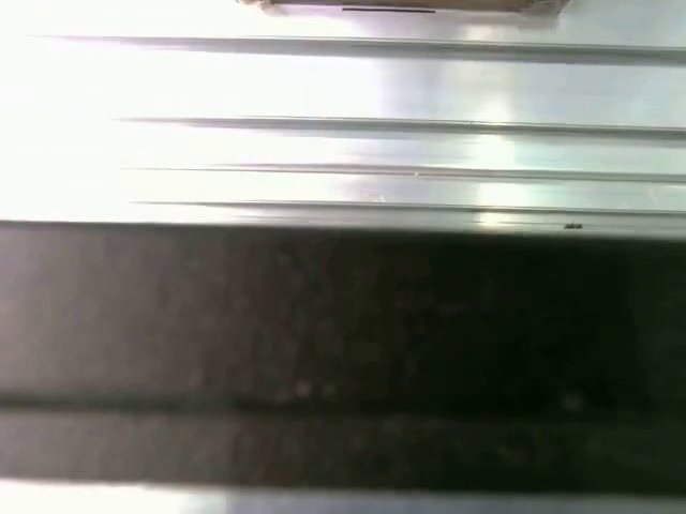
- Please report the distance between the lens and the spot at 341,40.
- Roughly 20.0 cm
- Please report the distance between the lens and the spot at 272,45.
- Roughly 20.1 cm
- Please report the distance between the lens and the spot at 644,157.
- Roughly 20.5 cm
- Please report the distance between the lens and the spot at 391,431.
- Roughly 18.8 cm
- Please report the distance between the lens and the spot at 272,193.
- Roughly 20.2 cm
